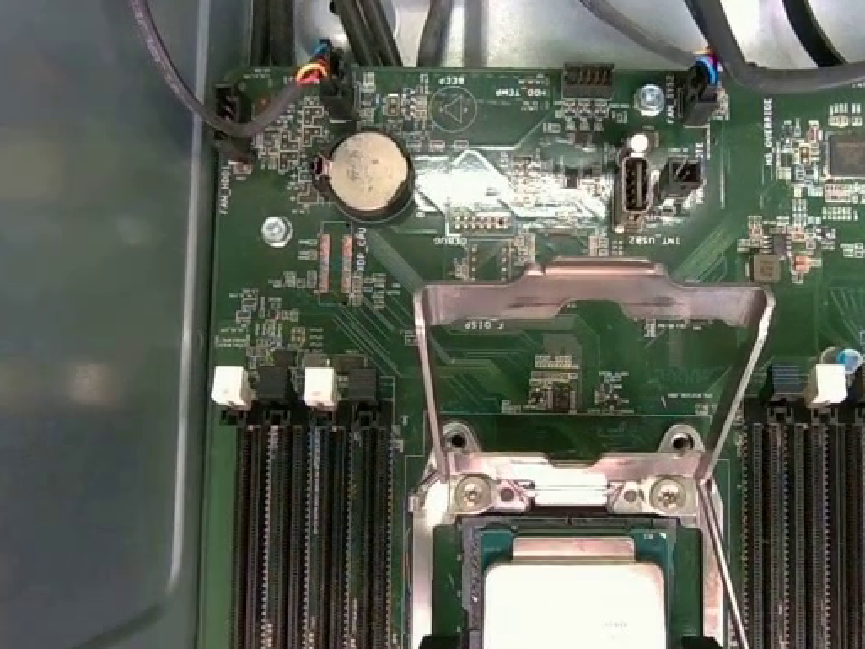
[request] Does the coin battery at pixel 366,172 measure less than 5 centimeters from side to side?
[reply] yes
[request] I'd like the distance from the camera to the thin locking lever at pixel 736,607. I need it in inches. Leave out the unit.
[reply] 6.0
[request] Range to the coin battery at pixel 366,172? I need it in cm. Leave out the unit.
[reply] 16.4
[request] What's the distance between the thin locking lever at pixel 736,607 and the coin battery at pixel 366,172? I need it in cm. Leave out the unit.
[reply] 13.5
